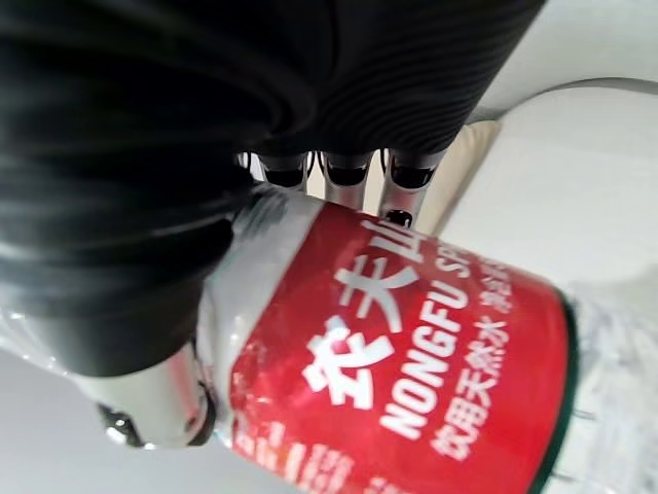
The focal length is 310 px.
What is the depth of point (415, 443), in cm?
7.0
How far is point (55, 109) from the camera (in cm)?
3.7
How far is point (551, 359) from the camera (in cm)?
7.2
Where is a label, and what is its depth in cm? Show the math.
Location: (403, 367)
Edges: (257, 324), (563, 434)
Size in pixels = √((563 - 257)² + (434 - 324)²) = 325 px
Actual size ≈ 7.4 cm
Depth = focal length · actual size / size in pixels = 310 · 7.4 / 325 = 7.1 cm
